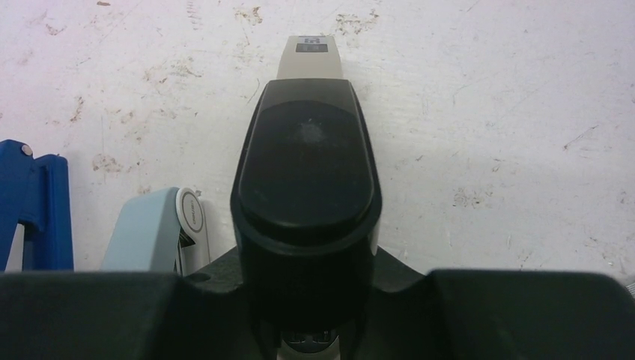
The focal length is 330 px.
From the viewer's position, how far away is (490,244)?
14.9 centimetres

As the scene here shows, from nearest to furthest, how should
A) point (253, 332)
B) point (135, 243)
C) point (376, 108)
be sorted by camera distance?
point (253, 332), point (135, 243), point (376, 108)

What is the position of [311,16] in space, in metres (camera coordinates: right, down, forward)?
(-0.003, -0.107, 0.213)

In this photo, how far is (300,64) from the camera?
133mm

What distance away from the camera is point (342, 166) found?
2.44 inches

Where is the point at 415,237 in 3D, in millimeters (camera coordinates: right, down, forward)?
(48, 28, 155)

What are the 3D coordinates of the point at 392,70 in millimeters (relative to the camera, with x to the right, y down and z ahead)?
(45, -64, 189)

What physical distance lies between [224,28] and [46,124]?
0.13 meters

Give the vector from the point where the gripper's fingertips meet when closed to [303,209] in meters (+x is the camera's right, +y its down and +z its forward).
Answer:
(0.001, -0.013, -0.094)

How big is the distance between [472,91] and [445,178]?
5.4cm

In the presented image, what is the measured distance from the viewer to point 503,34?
0.614 feet

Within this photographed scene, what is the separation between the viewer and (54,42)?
0.24m

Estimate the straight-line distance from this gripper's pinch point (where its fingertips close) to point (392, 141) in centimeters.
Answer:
6.3

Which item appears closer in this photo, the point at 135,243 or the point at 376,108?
the point at 135,243

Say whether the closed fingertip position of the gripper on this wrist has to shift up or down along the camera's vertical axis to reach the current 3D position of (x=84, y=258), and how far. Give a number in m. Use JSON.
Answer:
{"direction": "down", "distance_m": 0.025}

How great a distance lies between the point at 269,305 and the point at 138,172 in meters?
0.16

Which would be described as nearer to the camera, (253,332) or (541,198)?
(253,332)

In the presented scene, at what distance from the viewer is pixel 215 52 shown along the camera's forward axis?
0.701ft

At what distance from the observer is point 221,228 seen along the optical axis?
0.558ft

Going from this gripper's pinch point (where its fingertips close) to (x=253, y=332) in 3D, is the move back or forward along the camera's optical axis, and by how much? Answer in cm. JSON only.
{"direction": "back", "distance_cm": 7.8}

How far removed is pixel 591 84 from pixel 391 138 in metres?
0.11

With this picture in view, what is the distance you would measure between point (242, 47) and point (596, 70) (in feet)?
0.67

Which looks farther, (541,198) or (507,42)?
(507,42)

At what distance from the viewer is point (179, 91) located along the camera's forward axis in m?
0.21

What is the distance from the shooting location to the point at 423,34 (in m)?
0.20

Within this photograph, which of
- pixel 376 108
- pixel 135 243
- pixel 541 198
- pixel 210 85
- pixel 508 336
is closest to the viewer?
pixel 508 336

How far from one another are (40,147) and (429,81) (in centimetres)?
24.6
